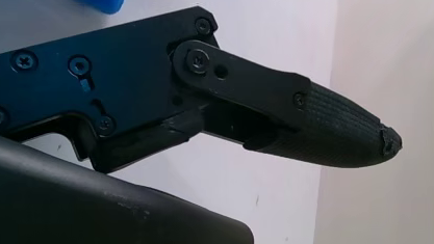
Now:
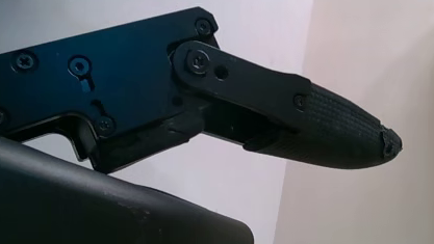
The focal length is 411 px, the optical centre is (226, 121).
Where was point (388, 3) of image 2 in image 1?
out of view
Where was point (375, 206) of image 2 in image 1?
[416, 176]
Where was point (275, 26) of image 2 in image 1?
out of view
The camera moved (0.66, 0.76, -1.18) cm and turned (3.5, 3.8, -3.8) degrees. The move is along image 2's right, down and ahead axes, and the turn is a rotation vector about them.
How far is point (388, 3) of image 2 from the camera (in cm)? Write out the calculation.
Match in image 1: out of view, so can't triangulate
Depth ≈ 83.9 cm
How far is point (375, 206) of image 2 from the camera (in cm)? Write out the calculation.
Match in image 1: (416, 176)
Lens distortion: small
Corrected for the turn = (416, 176) rotated by (-3.5, -3.8, 3.8) degrees = (381, 211)
Parallax in x = 381 − 375 = 6 px, too small to triangulate
Depth ≈ 68.2 cm
